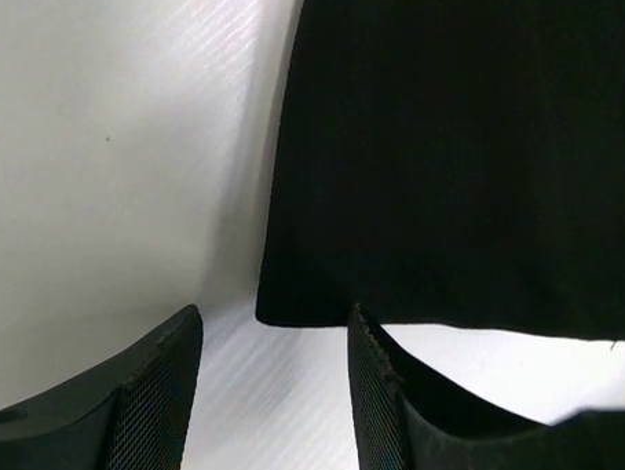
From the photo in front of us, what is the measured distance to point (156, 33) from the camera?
0.123 meters

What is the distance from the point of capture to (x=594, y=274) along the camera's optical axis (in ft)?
0.641

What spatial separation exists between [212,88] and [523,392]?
0.205 meters

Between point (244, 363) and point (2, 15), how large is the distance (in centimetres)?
10.8

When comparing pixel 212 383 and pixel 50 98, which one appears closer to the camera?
pixel 50 98

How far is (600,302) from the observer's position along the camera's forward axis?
0.646 feet

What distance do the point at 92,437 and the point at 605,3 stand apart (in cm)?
20.5

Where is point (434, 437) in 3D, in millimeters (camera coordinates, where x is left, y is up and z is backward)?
(-14, -23, -60)

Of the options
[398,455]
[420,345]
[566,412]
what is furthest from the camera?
[566,412]

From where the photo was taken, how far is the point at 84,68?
0.383 feet

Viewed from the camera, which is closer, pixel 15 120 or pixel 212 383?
pixel 15 120

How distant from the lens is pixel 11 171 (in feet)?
0.375

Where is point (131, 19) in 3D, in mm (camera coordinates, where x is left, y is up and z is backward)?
(40, 48, -120)

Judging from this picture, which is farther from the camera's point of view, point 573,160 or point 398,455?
point 573,160

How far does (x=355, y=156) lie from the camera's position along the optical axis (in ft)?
0.472

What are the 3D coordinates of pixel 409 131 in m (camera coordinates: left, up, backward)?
(-0.026, 0.028, -0.150)

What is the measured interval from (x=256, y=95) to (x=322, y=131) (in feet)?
0.064

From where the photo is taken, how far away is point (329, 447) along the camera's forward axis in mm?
193

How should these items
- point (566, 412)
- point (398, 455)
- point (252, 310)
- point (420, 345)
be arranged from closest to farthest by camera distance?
point (398, 455)
point (252, 310)
point (420, 345)
point (566, 412)

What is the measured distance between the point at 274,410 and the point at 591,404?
0.693 feet

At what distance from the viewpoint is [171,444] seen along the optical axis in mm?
111

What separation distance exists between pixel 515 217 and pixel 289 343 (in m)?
0.082

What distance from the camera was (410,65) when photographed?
0.147m
